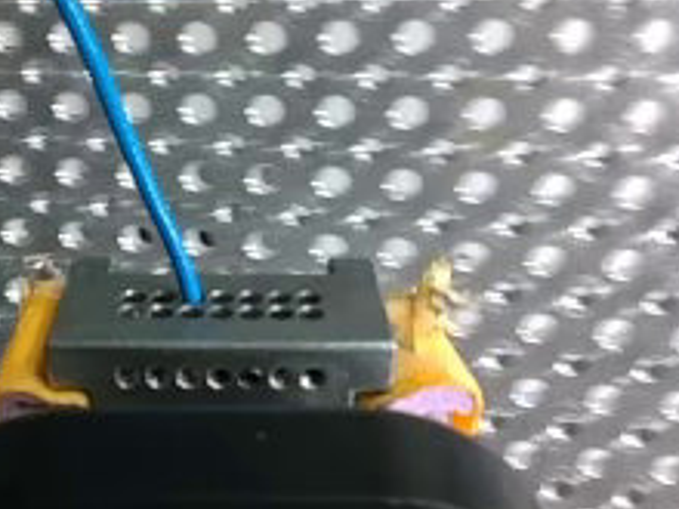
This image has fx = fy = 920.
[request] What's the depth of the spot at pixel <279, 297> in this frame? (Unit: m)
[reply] 0.125 m.
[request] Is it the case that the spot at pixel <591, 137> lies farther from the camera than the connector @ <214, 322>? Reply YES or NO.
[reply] YES.
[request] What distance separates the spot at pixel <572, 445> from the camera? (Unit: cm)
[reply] 28.1 cm.
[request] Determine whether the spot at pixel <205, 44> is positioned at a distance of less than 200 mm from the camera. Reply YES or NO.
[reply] NO.
